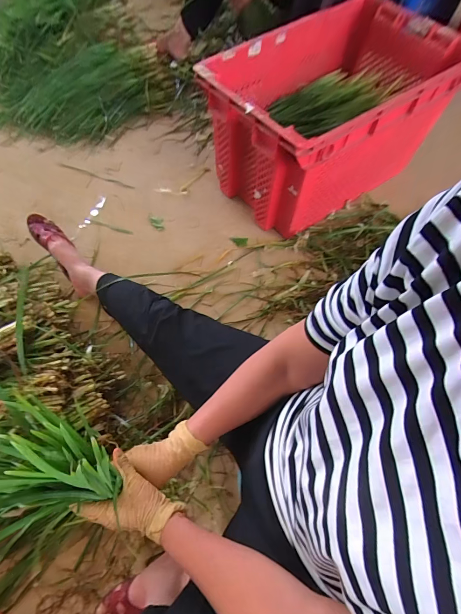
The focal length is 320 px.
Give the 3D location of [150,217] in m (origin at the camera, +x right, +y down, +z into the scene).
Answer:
(-0.263, -0.264, 1.053)

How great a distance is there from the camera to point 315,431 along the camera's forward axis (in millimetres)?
268

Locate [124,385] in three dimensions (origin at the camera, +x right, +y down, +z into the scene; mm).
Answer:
(-264, 201, 740)

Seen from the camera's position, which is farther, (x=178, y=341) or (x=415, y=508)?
(x=178, y=341)

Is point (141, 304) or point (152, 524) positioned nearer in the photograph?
point (152, 524)

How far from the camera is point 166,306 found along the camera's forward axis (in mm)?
648

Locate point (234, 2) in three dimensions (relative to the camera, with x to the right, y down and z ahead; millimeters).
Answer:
(-4, -1060, 1373)

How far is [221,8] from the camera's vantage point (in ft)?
4.628

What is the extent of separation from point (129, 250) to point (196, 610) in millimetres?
894

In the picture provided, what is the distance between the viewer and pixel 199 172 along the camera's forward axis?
1179 millimetres

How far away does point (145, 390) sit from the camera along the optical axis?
2.428 feet

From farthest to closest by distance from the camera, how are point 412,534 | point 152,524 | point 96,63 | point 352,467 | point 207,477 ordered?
point 96,63
point 207,477
point 152,524
point 352,467
point 412,534

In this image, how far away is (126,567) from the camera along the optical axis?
20.98 inches

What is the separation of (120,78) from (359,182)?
3.106ft

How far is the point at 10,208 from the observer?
104.0 cm

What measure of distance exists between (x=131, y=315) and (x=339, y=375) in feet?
1.738

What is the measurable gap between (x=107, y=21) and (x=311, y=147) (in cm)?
110.2

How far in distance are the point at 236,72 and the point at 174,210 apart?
1.257ft

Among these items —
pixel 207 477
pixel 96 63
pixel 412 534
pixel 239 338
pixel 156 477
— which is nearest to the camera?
pixel 412 534

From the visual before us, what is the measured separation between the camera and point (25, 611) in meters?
0.481

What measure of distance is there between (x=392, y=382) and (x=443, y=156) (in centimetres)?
150.1

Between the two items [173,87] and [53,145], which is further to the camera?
[173,87]

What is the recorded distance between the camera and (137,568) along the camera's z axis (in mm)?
531
